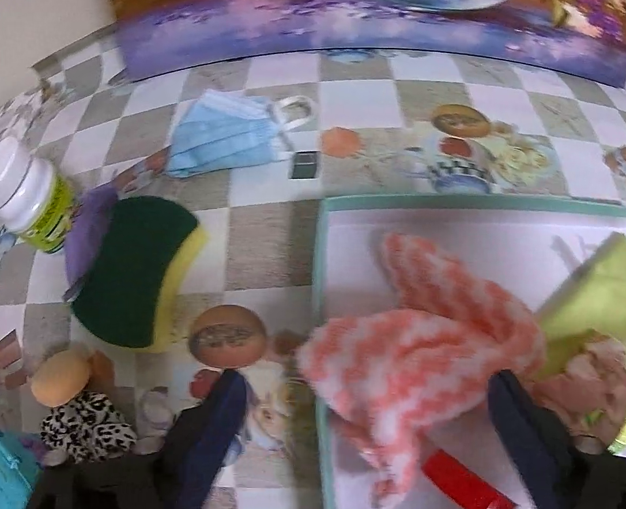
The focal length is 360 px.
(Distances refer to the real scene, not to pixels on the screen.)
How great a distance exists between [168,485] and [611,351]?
0.228 metres

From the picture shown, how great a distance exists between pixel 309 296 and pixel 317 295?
0.032 meters

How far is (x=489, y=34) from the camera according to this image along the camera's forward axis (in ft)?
0.902

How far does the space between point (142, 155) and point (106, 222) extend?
0.275 feet

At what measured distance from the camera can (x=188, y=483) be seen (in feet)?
0.215

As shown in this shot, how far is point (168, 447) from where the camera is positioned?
7.1 centimetres

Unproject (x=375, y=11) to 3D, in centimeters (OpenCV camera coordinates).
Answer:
(4.9, -23.1, 27.2)

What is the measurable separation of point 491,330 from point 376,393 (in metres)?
0.068

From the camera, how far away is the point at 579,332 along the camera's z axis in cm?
17.8

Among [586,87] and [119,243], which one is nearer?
[119,243]

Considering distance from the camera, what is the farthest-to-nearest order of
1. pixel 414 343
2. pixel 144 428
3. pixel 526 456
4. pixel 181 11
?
1. pixel 181 11
2. pixel 144 428
3. pixel 414 343
4. pixel 526 456

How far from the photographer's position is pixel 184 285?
0.224 meters

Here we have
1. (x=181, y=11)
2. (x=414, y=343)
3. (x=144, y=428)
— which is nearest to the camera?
(x=414, y=343)

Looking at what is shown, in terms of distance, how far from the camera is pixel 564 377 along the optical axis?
14.7 cm

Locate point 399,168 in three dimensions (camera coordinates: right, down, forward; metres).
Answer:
(0.061, -0.063, 0.245)

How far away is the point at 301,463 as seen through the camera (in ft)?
0.579

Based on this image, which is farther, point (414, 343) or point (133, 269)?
point (133, 269)

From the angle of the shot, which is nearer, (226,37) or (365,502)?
(365,502)

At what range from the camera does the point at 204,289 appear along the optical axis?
22.2cm

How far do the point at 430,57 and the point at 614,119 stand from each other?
21.7 cm

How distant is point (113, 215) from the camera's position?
8.67 inches

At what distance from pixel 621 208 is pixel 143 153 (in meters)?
0.394

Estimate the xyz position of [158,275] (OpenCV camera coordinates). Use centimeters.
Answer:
(-9.4, 1.1, 19.9)
